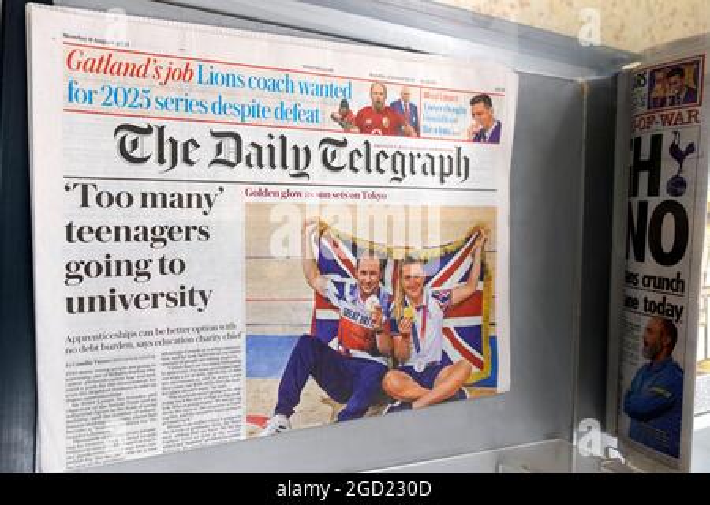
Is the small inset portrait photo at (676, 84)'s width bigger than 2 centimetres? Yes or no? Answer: Yes.
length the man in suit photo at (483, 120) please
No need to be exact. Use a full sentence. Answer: From one end to the other, the man in suit photo at (483, 120) is roughly 4 centimetres.
